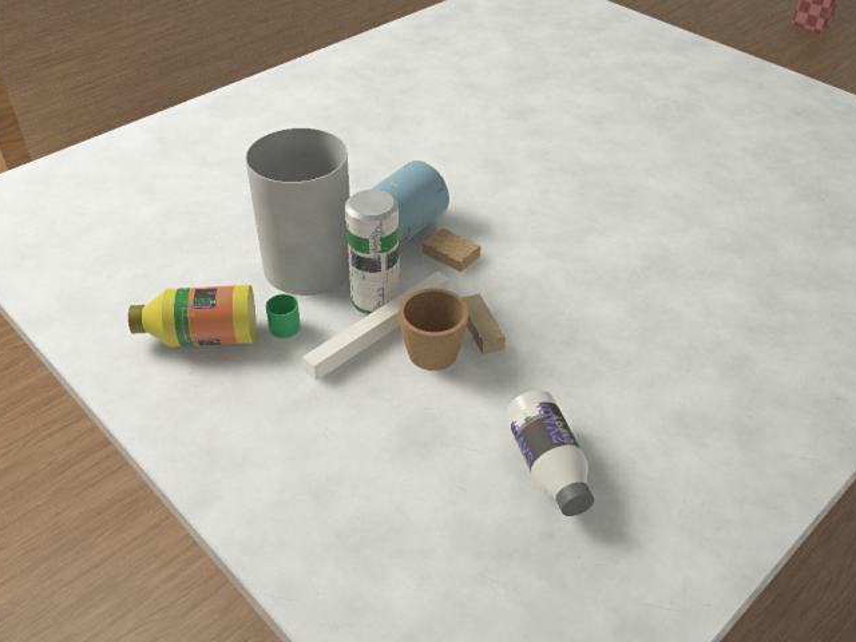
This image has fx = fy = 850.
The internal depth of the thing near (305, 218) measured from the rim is 14.7 cm.
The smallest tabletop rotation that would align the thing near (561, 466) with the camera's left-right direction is 74 deg.
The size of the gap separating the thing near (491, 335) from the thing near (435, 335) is 1.8 cm.
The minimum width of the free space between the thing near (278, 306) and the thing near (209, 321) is 1.4 cm.
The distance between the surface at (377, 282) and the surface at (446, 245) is 13.4 cm.
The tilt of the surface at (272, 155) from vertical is 0 deg.
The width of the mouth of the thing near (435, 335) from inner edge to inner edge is 6.0 cm.
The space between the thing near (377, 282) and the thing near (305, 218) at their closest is 2.2 cm.
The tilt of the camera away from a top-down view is 47 deg.
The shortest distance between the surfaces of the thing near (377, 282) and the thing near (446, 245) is 7.3 cm.
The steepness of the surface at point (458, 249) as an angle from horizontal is 0 deg.
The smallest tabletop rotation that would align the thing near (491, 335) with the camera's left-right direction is 71 deg.
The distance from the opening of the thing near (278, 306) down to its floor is 2.9 cm.
